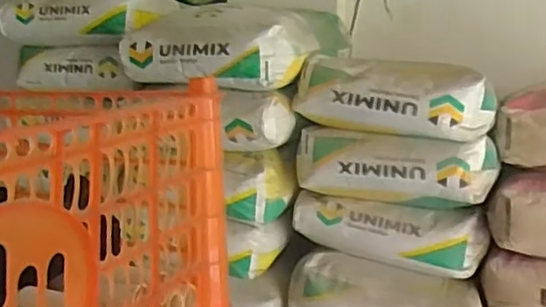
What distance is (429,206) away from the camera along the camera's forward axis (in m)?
1.242

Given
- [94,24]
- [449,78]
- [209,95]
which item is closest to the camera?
[209,95]

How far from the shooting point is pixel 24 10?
56.41 inches

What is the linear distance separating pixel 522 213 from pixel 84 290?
1.004 metres

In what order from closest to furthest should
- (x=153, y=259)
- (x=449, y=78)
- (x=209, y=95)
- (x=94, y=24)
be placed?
(x=153, y=259)
(x=209, y=95)
(x=449, y=78)
(x=94, y=24)

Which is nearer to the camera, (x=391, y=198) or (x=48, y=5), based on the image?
(x=391, y=198)

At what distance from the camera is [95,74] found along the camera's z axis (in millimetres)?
1455

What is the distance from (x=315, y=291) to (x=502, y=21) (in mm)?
890

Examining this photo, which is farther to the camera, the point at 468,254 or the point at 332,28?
the point at 332,28

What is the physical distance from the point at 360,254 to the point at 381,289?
0.244 feet

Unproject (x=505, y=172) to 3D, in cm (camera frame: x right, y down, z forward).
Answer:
(42.2, 3.4, 124.4)

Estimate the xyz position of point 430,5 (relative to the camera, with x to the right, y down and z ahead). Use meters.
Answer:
(0.402, -0.380, 1.701)

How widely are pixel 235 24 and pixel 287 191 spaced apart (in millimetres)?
348

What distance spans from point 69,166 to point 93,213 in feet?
0.099

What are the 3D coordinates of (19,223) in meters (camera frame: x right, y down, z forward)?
(-0.101, 0.028, 0.252)

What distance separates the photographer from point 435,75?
47.79 inches

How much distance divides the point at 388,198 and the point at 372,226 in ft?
0.194

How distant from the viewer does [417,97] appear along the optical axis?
3.896 feet

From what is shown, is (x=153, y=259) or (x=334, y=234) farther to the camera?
(x=334, y=234)

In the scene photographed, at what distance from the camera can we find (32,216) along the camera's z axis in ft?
0.849

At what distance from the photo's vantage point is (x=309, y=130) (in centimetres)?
128.9

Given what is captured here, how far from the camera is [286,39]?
1241 millimetres

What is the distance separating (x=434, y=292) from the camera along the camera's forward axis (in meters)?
1.249
